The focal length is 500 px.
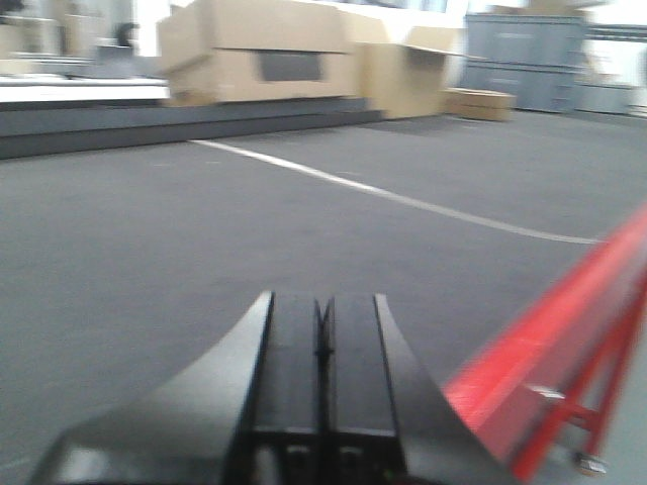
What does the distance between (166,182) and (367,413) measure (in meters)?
0.768

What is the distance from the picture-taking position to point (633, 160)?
1.234m

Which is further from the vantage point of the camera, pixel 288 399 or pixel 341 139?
pixel 341 139

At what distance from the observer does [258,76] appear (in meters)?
1.123

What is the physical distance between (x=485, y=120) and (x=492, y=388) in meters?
1.678

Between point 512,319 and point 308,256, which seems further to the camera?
point 308,256

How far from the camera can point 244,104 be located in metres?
1.159

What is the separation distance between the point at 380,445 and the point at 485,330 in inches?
14.85

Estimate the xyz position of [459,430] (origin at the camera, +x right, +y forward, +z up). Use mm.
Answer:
(22, 78, -33)

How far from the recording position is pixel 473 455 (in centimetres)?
7.3

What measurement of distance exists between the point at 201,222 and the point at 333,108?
2.826ft

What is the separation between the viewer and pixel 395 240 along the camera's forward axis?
0.613 m

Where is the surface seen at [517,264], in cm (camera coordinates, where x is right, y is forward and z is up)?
(22.6, 56.3, -5.1)

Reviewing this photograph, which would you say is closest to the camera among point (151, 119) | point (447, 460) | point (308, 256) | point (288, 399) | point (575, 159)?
point (447, 460)

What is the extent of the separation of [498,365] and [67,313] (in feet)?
1.110

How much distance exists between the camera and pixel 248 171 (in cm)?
90.5

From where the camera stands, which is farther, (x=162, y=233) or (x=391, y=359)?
(x=162, y=233)

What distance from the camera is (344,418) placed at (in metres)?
0.081

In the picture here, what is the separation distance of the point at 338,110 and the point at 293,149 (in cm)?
36.0

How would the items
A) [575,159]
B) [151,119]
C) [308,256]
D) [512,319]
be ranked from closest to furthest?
1. [512,319]
2. [308,256]
3. [151,119]
4. [575,159]

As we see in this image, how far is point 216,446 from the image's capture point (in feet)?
0.221

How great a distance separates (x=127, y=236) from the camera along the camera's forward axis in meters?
0.569

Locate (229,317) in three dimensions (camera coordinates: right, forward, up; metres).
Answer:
(-0.070, 0.414, -0.082)
